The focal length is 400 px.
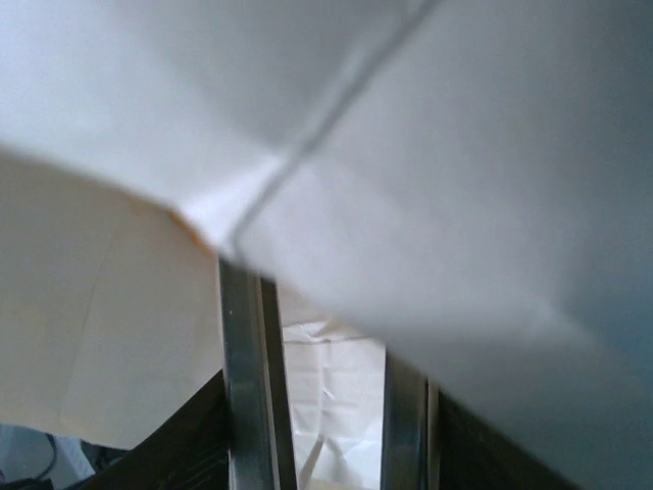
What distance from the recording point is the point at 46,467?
0.346 m

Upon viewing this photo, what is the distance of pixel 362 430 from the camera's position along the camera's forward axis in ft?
0.818

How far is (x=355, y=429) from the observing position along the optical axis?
24.9 cm

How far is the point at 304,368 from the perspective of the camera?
0.184 metres
